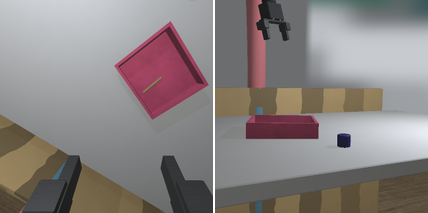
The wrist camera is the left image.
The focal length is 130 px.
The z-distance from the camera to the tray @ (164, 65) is 0.331m.
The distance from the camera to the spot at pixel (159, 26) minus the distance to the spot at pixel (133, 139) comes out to -0.091m.
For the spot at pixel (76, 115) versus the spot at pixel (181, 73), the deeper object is the spot at pixel (76, 115).
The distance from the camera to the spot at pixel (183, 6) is 0.293m.
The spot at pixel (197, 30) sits 0.299m from the camera.
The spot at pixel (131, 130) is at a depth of 0.400m.
